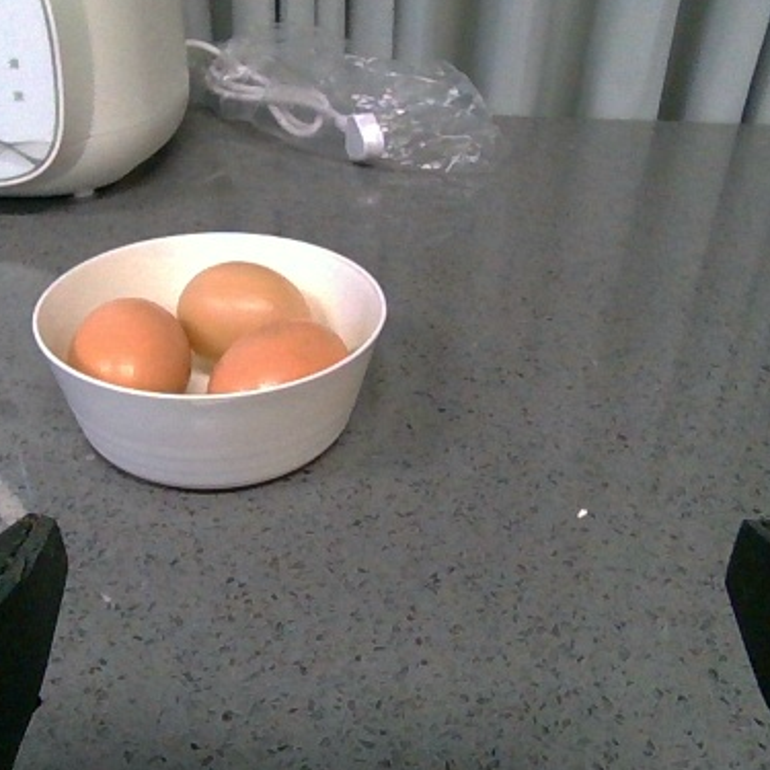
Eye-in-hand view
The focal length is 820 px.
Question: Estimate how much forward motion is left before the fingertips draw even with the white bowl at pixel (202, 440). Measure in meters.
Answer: Still 0.123 metres.

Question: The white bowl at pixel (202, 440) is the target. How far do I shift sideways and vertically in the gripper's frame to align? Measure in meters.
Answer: Go 0.042 metres to the left and 0.074 metres down.

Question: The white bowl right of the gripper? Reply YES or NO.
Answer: NO

